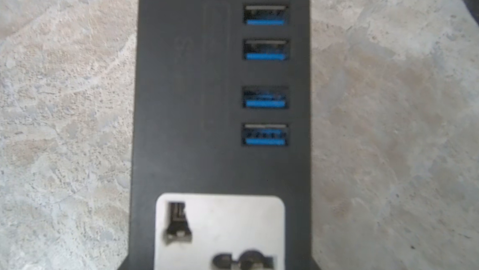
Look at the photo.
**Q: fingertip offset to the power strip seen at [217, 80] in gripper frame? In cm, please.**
0.0cm left; 6.0cm up; 0.5cm forward

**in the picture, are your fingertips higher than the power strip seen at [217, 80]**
no

